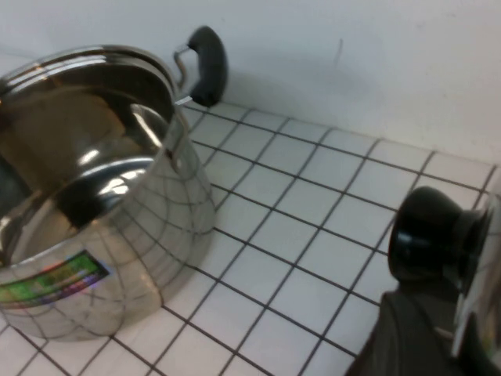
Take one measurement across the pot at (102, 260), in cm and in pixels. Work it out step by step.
Physical size ≈ 23.5 cm
Opposite edges: (113, 45), (113, 333)
Apparent size = 333 − 45 = 288 px
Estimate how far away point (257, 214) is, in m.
0.421
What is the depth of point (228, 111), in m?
0.516
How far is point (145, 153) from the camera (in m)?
0.470
